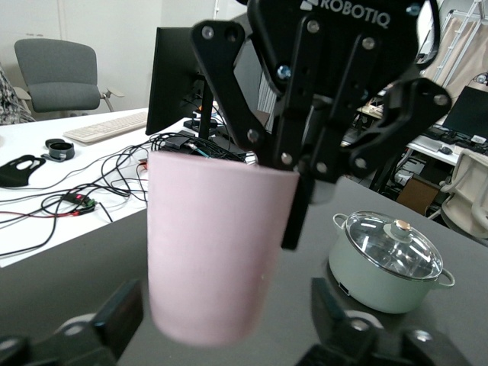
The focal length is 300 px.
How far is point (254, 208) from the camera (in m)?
0.114
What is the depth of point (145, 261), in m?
0.684
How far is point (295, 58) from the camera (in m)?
0.130
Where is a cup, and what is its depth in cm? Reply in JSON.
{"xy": [213, 247], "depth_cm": 11.5}
